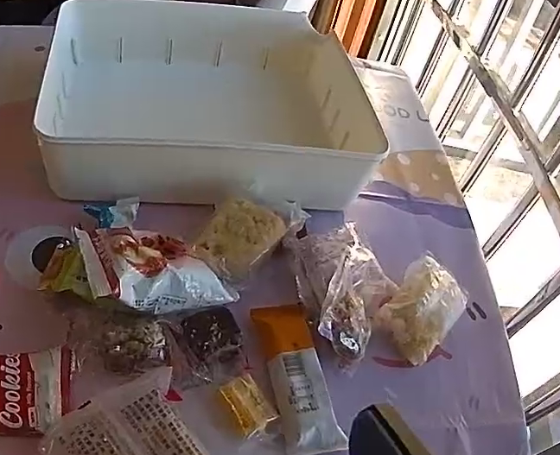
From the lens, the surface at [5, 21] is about 1.48 meters away.
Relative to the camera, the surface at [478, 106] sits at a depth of 0.74 meters.
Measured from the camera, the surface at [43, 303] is 0.41 meters away.
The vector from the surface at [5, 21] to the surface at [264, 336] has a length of 1.55 meters.
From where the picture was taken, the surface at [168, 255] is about 0.42 meters away.
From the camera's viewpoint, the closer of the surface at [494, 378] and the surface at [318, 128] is the surface at [494, 378].
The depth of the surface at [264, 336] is 0.44 meters.
